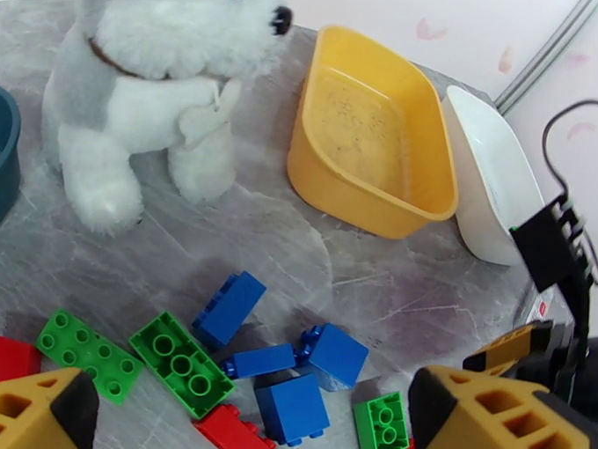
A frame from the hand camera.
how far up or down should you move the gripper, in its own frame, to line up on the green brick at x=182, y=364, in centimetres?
9.3 centimetres down
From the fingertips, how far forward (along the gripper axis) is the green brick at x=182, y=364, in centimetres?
around 8.5 centimetres
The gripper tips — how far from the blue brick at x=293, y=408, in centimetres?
around 13.1 centimetres
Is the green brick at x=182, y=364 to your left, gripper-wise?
yes
